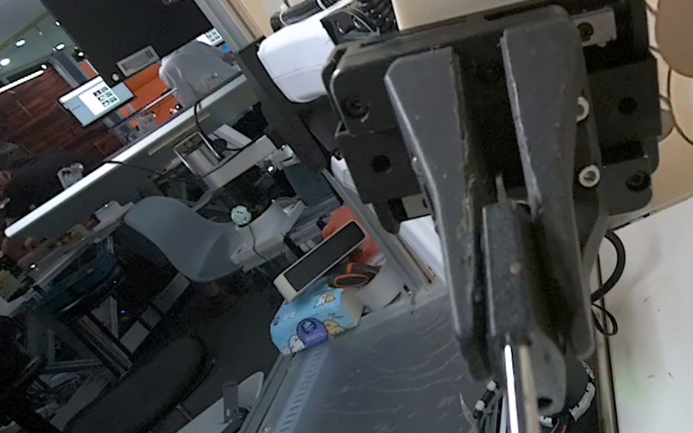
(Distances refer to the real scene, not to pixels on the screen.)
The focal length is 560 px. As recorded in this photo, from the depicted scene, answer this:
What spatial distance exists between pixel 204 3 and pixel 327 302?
452mm

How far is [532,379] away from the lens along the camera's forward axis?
9.1 centimetres

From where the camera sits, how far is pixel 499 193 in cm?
13.4

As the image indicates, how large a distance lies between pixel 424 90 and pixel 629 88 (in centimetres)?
6.8

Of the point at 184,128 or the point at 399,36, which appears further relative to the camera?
the point at 184,128

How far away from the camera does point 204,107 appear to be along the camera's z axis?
924mm

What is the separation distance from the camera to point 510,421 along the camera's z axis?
0.088 meters

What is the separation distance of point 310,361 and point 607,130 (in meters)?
0.865

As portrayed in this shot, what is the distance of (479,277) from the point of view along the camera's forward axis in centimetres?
11.3

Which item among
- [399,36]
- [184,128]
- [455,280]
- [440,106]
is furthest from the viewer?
[184,128]

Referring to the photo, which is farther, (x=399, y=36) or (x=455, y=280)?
(x=399, y=36)

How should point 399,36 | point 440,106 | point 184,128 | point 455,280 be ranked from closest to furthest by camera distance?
point 455,280
point 440,106
point 399,36
point 184,128

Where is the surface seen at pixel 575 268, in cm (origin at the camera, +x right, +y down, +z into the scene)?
(4.5, 1.0, 10.4)

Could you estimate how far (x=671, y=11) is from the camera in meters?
0.597

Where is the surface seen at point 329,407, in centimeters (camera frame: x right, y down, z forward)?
(-0.9, 24.4, 84.5)

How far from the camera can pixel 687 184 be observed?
2.312 feet

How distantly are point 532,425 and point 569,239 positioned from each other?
1.47 inches

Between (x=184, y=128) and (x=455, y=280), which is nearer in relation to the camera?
(x=455, y=280)

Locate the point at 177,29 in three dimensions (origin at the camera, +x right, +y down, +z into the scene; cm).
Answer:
(-23.4, -26.7, 93.5)

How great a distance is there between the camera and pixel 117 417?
167.3 cm

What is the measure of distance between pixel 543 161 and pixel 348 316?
0.861 m

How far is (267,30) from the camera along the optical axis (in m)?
0.800
